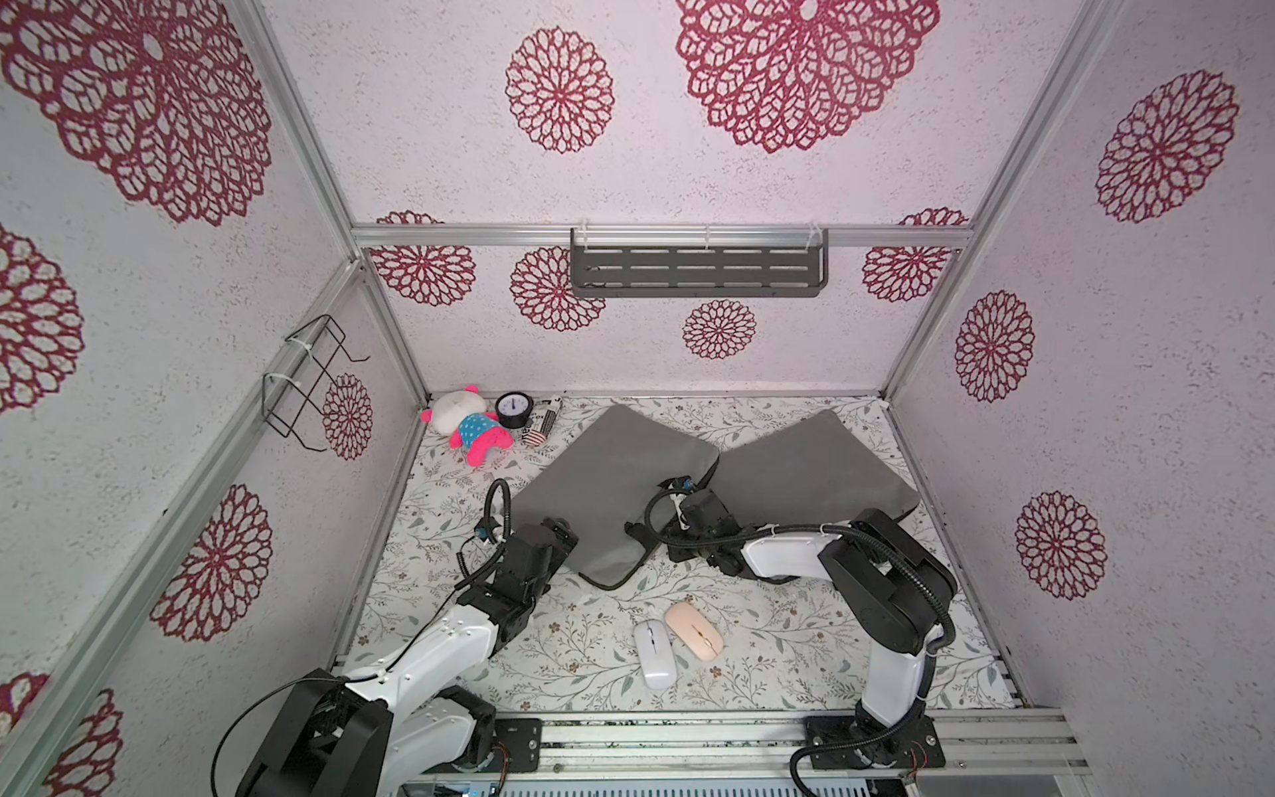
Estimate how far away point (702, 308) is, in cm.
110.3
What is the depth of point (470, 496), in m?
1.048
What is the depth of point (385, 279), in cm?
103.1
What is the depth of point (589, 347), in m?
1.171
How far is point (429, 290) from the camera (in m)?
1.051
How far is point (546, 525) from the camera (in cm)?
80.9
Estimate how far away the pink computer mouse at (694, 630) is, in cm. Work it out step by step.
True span ≈ 11.7 cm
Endpoints: (670, 606), (719, 655)
Span in pixels = √((719 − 670)² + (655 − 606)²) = 69 px
Focal length ≈ 490 px
Distance from the camera = focal length × true span ÷ span in pixels = 490 × 11.7 ÷ 69 = 83.1 cm
